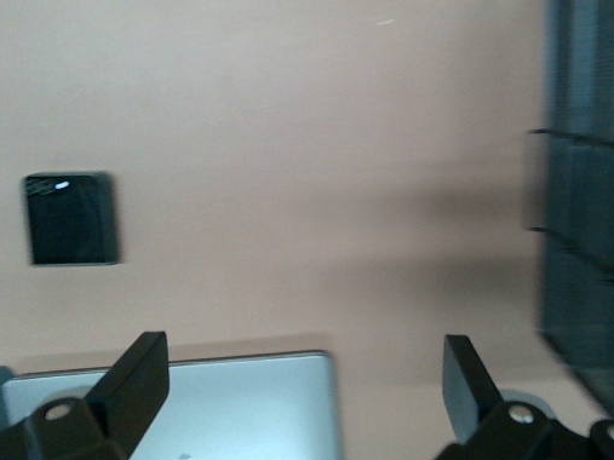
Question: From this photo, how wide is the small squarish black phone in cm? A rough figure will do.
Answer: 8

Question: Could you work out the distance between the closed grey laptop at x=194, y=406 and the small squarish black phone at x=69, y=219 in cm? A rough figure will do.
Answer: 21

